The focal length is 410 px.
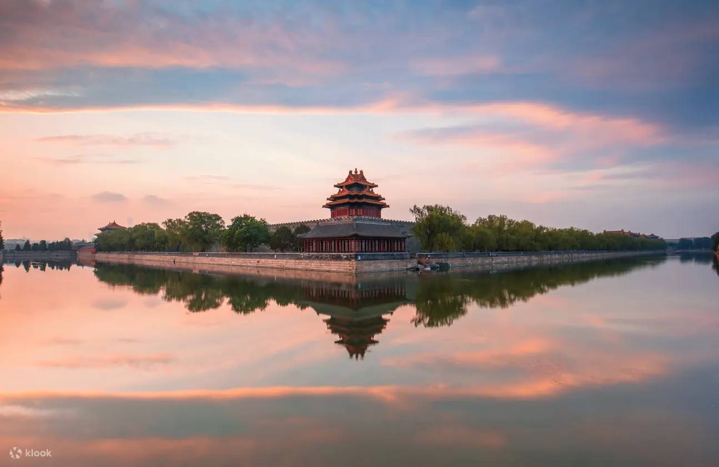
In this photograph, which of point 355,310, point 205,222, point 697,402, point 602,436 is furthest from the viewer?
point 205,222

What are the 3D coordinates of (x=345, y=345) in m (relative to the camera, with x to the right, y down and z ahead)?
(-0.43, 3.43, 12.52)

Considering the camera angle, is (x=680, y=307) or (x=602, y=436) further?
(x=680, y=307)

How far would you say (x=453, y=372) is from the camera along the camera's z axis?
32.1 feet

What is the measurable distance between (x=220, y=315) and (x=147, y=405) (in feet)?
32.9

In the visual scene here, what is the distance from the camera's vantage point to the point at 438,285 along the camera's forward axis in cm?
2806

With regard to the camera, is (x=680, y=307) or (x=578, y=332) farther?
(x=680, y=307)

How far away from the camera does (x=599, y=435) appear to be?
6.64m

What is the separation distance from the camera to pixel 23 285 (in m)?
31.3

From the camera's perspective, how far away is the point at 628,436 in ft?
21.6

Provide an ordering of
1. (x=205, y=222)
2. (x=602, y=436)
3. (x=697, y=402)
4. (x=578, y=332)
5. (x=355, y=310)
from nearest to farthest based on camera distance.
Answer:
(x=602, y=436), (x=697, y=402), (x=578, y=332), (x=355, y=310), (x=205, y=222)

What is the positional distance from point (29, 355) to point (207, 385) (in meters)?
6.52

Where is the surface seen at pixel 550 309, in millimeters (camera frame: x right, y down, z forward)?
(8734, 3453, 18656)

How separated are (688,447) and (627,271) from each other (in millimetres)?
44044

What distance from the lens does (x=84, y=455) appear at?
20.5 feet

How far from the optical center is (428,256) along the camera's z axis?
141 ft

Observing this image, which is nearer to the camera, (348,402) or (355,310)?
(348,402)

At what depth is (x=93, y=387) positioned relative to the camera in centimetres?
911

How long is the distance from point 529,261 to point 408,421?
2270 inches

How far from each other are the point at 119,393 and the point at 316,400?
14.1 ft

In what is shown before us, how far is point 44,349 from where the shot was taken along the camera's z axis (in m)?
12.3

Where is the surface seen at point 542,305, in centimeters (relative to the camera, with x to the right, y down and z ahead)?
(882, 347, 1964)

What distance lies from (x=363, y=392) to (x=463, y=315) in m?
9.60
